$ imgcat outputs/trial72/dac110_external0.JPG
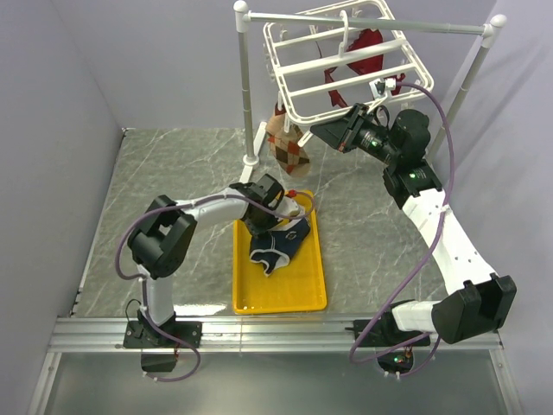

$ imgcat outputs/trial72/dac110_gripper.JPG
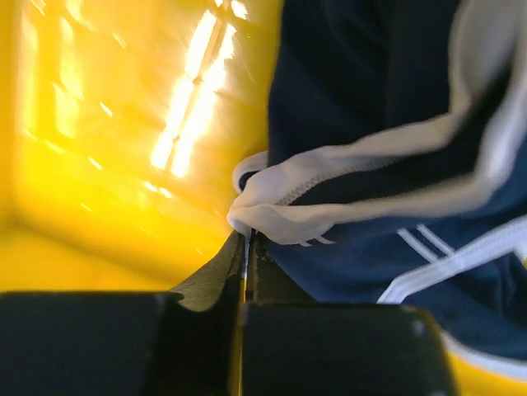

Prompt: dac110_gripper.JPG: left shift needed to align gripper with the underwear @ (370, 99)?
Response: no

